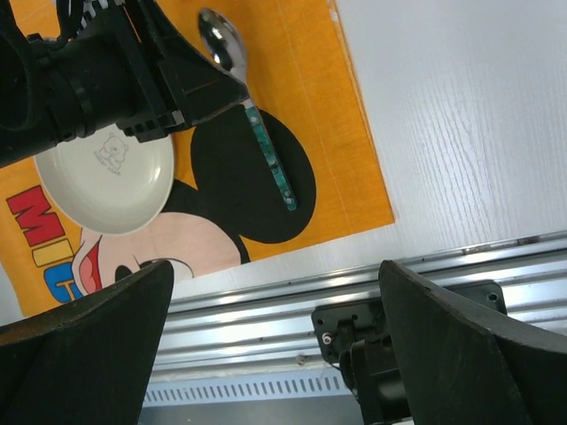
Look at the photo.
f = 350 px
Q1. depth from camera for the surface at 326,318
A1. Approx. 401mm.

Q2. How far off is the surface at 330,246 from the surface at 460,290?
A2. Approx. 140mm.

Q3. Measured from the camera, is the surface at 221,406 farther than the surface at 524,194?
A3. Yes.

Q4. The surface at 221,371 vs the surface at 330,246, which is nearer the lens?
A4. The surface at 330,246.

Q5. Please report the distance between the lens and the surface at 122,338.
A5. Approx. 101mm.

Q6. Could you estimate how far the surface at 460,290 is from the camera?
A6. Approx. 352mm.

